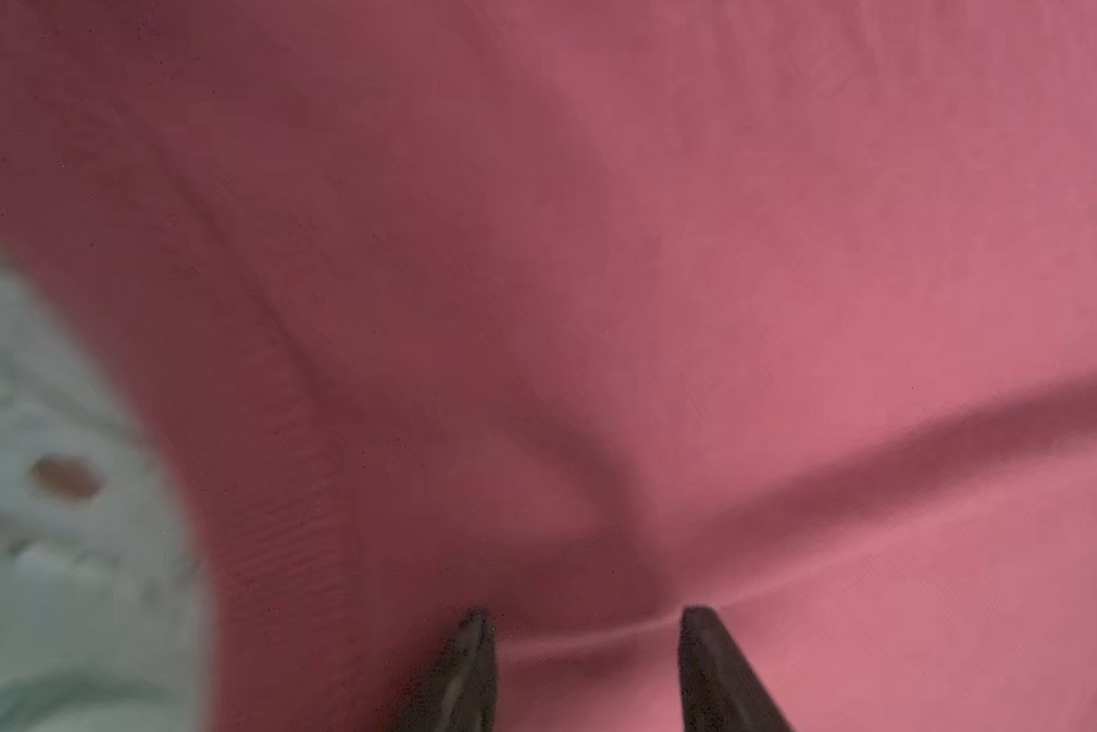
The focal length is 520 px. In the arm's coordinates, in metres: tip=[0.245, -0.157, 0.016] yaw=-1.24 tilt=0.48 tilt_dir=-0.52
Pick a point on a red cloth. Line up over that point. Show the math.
Red cloth: pixel (758, 245)
Where the gripper would land: (567, 605)
Gap right in the picture ≈ 0.039 m
Gap up in the picture ≈ 0.066 m
Picture right, in the arm's axes = (cos(yaw), sin(yaw)) = (cos(-1.24), sin(-1.24)) = (0.325, -0.946)
Picture up, in the arm's axes = (-sin(yaw), cos(yaw)) = (0.946, 0.325)
Move = gap right × picture right + gap up × picture up = 0.039 × (0.325, -0.946) + 0.066 × (0.946, 0.325) = (0.075, -0.015) m
Target = tip + move = (0.245, -0.157) + (0.075, -0.015) = (0.320, -0.172) m
Length of the move = √(0.075² + (-0.015)²) = 0.076 m
Lined up already (within 0.02 m)? 0.076 ≥ 0.02, so no
